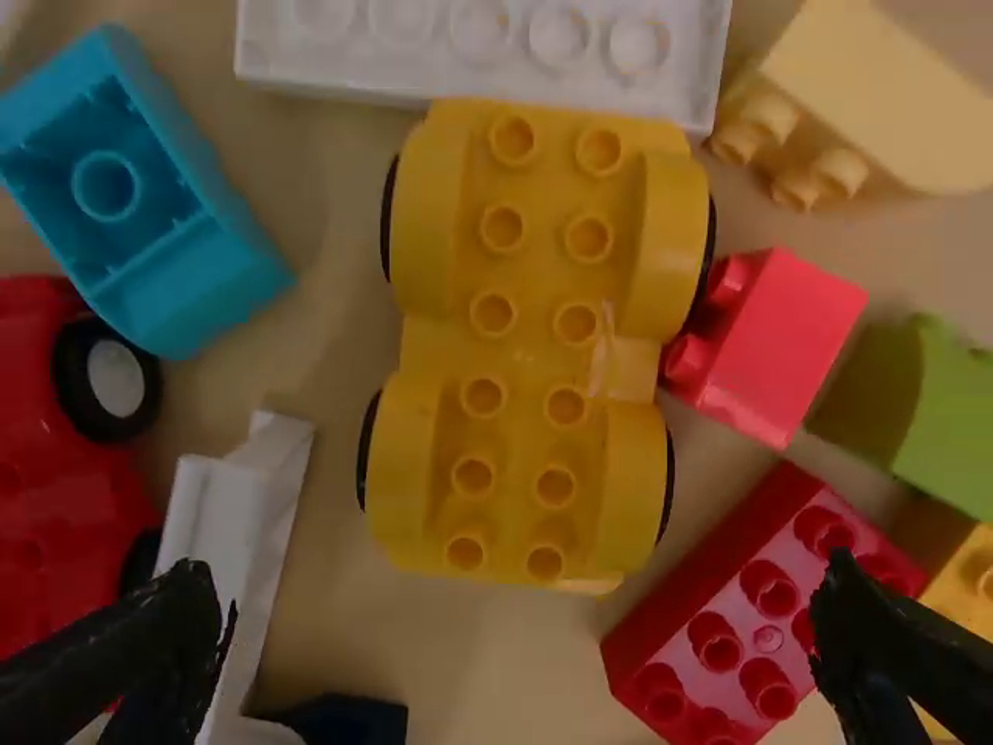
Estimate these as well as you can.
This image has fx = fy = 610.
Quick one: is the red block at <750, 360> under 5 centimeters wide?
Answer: Yes.
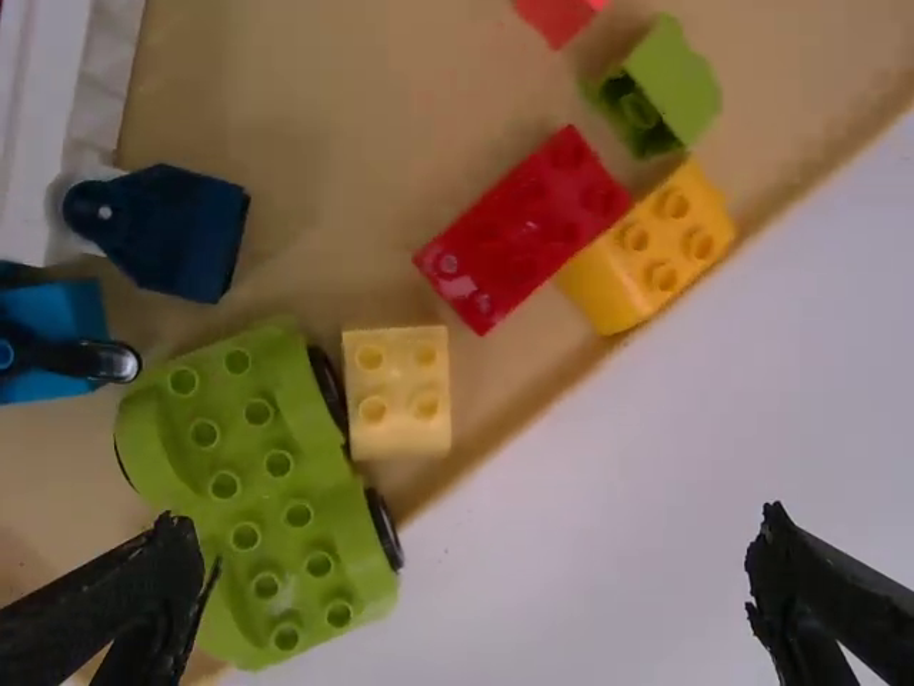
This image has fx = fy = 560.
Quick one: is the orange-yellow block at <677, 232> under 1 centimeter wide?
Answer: No.
